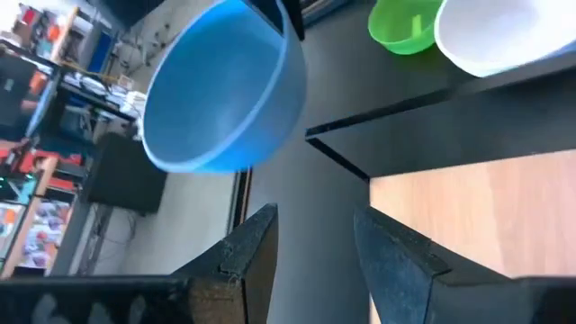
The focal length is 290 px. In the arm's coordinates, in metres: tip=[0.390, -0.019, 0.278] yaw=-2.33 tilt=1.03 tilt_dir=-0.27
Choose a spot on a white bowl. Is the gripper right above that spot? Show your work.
White bowl: pixel (497, 35)
Going straight down, the gripper lands at: (467, 285)
Error right in the picture ≈ 0.110 m
Error up in the picture ≈ 0.268 m
Picture right, in the arm's axes = (cos(yaw), sin(yaw)) = (cos(-2.33), sin(-2.33)) = (-0.688, -0.725)
Picture up, in the arm's axes = (-sin(yaw), cos(yaw)) = (0.725, -0.688)
Move = error right × picture right + error up × picture up = 0.110 × (-0.688, -0.725) + 0.268 × (0.725, -0.688) = (0.119, -0.264) m
Target = tip + move = (0.390, -0.019) + (0.119, -0.264) = (0.509, -0.283) m
Distance to move = √(0.119² + (-0.264)²) = 0.290 m
Lined up (within 0.02 m)? 0.290 ≥ 0.02, so no
